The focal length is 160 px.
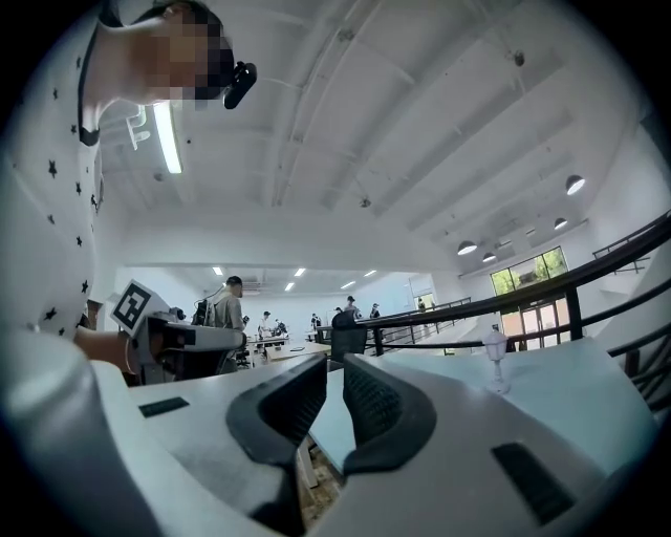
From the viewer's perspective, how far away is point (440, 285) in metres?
4.99

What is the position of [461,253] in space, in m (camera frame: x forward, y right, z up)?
(3.317, 3.128, 0.487)

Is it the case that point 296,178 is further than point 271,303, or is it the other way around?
point 271,303

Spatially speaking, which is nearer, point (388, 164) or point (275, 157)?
point (275, 157)

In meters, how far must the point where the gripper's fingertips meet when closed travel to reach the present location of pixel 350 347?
1.38

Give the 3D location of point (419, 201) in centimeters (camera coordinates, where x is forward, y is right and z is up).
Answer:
(367.1, 220.4, 186.3)

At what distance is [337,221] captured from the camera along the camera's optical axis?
137.84 inches

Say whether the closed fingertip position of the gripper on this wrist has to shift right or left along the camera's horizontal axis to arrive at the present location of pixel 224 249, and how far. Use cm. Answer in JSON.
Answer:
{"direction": "left", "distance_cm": 185.6}

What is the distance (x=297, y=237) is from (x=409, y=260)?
3.19 m

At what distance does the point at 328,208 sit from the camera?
345.7cm

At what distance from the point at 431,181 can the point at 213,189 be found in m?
4.46

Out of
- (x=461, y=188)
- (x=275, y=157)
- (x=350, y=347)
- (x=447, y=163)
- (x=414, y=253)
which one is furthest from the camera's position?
(x=414, y=253)

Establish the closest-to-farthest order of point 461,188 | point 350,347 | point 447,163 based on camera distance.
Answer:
point 350,347 → point 447,163 → point 461,188

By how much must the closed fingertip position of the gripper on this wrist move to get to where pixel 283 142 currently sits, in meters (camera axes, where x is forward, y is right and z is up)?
(1.596, -0.688, 1.796)

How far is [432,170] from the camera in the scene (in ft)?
8.47

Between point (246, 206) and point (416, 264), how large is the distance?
15.090 ft

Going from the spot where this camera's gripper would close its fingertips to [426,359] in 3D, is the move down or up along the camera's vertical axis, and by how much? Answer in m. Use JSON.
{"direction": "down", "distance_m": 0.445}

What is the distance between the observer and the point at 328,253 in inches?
127.55

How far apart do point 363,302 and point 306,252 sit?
3.51 meters

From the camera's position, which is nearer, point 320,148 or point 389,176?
point 320,148

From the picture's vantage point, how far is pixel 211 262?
218.3 cm

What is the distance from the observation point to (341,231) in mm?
3507

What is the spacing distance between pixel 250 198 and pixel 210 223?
873mm

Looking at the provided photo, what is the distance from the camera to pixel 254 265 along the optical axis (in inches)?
100.28

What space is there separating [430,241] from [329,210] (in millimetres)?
3929

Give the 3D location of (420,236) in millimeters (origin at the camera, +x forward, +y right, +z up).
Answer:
(4930, 2886, 1234)

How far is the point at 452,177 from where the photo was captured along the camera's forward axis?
2.87 m
